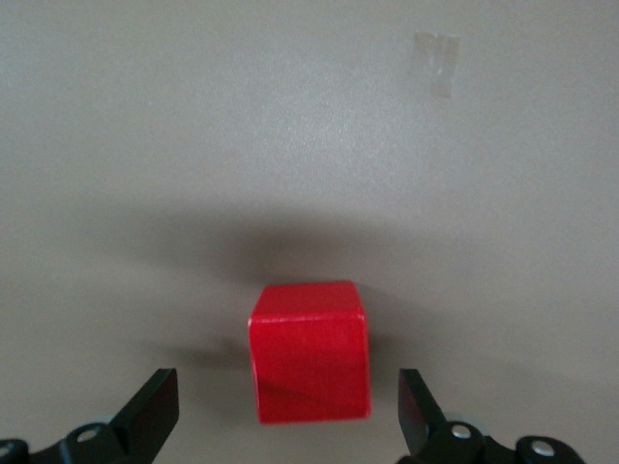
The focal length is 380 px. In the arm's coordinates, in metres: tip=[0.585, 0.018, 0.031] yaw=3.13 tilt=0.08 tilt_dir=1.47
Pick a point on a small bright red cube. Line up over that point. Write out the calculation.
Small bright red cube: at (309, 351)
Where the gripper would land: (288, 377)
Gap right in the picture ≈ 0.010 m
Gap up in the picture ≈ 0.016 m
Picture right, in the arm's axes = (cos(yaw), sin(yaw)) = (cos(3.13), sin(3.13)) = (-1.000, 0.012)
Picture up, in the arm's axes = (-sin(yaw), cos(yaw)) = (-0.012, -1.000)
Move = gap right × picture right + gap up × picture up = 0.010 × (-1.000, 0.012) + 0.016 × (-0.012, -1.000) = (-0.010, -0.016) m
Goal = tip + move = (0.585, 0.018) + (-0.010, -0.016) = (0.575, 0.002) m
Distance to move = √((-0.010)² + (-0.016)²) = 0.019 m
Lined up before the move (within 0.02 m)? 0.019 < 0.02, so yes
